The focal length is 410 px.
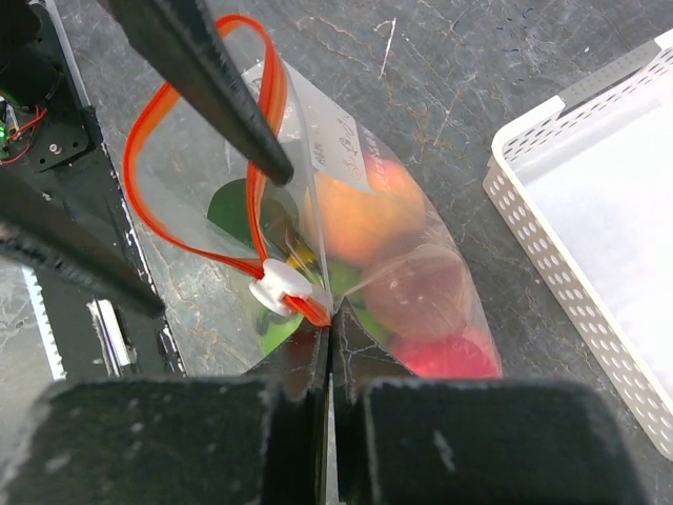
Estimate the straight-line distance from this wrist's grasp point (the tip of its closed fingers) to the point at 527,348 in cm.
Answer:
27.1

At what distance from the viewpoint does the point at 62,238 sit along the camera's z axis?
0.287 feet

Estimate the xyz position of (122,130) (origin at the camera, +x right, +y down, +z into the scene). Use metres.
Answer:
(-0.229, -0.132, 0.436)

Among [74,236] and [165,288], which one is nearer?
[74,236]

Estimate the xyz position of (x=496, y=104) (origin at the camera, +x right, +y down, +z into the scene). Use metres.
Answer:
(0.153, -0.142, 0.389)

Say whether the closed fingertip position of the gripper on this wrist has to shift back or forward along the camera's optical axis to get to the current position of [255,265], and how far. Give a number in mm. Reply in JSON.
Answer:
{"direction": "back", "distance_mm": 30}

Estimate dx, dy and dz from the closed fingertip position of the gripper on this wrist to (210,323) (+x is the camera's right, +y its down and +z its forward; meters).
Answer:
(-0.118, 0.050, 0.242)

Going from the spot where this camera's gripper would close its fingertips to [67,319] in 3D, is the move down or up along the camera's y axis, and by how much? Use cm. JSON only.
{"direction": "down", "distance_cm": 4.9}

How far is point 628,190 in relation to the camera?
360mm

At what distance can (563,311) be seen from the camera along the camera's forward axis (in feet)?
1.159

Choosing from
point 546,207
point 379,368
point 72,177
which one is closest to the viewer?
point 379,368

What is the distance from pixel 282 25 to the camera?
43.2 centimetres

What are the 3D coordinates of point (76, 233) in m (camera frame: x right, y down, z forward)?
(-0.063, -0.005, 0.099)

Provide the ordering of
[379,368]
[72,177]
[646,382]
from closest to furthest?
[379,368], [646,382], [72,177]

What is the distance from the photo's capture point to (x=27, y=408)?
1.309 ft

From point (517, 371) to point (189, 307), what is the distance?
0.305 m

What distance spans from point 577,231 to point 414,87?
0.203 metres

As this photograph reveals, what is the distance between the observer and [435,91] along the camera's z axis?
0.399 metres

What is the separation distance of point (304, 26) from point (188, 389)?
0.467 meters

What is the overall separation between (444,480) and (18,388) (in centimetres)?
50.8

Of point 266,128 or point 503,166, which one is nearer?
point 266,128

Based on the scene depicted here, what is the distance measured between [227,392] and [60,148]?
0.504 meters

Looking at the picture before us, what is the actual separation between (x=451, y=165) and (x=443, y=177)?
0.014m

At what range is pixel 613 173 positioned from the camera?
0.364 m

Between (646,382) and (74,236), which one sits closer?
(74,236)

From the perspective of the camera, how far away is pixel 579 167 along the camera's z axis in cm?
36.9

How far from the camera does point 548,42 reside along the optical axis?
392 millimetres
